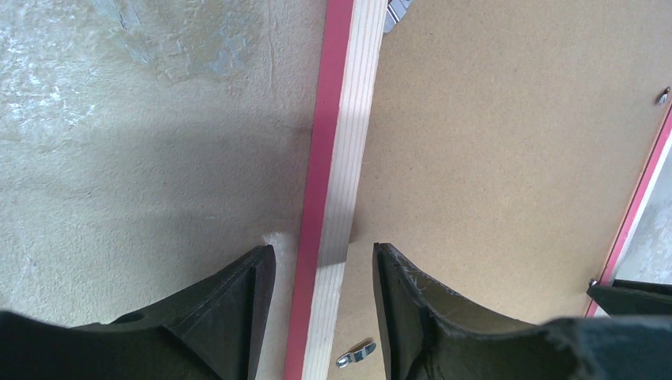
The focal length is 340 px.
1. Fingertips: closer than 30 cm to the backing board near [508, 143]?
Yes.
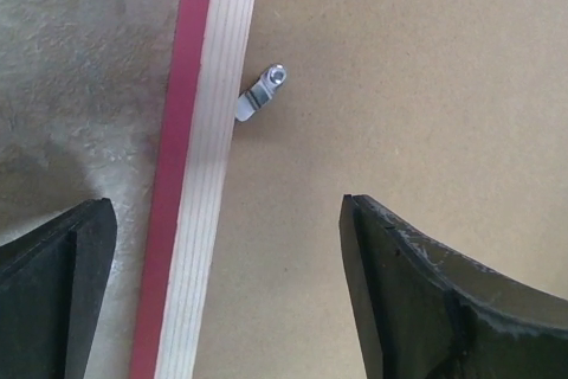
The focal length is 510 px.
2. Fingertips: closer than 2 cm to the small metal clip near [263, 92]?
No.
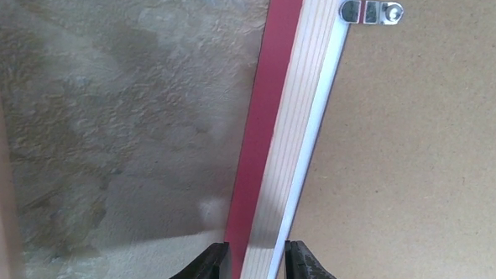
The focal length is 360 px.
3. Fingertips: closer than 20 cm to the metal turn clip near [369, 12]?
Yes.
